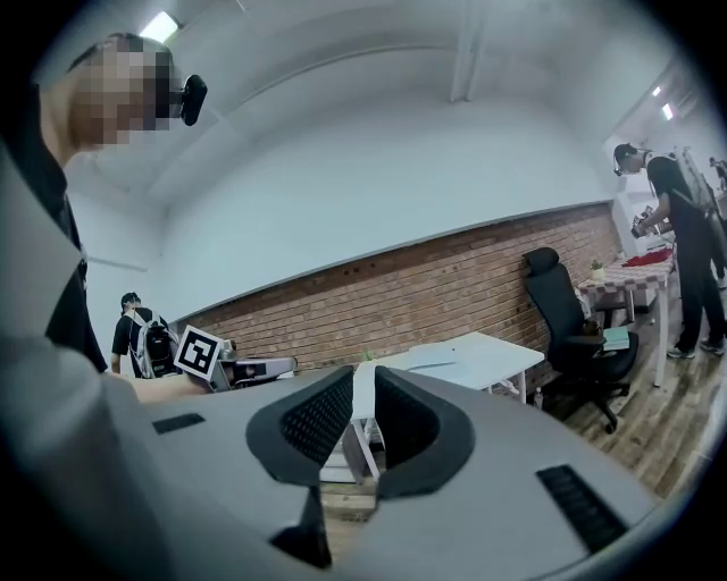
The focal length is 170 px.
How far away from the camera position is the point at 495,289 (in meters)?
0.996

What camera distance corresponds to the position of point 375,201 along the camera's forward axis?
41.47 inches

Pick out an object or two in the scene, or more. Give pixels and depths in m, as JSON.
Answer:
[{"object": "table", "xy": [489, 358], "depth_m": 0.592}]

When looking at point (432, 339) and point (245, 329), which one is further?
point (245, 329)

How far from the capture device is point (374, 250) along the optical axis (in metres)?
1.021

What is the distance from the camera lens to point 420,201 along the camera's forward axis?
3.306 ft

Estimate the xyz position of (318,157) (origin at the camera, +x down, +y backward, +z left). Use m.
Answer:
(-1.042, -1.166, 0.356)

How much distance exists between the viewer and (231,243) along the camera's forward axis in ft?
3.984

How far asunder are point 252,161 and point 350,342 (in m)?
1.883

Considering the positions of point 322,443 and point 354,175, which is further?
point 354,175

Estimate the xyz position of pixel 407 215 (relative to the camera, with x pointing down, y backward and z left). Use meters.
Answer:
(-0.449, -1.012, -0.277)

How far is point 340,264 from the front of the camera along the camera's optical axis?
3.916 ft

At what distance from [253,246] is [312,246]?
1.686 ft

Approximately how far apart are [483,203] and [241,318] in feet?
6.767

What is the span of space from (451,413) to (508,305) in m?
1.331

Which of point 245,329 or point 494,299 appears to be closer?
point 494,299

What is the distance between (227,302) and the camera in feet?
4.406

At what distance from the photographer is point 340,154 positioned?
114.0 cm
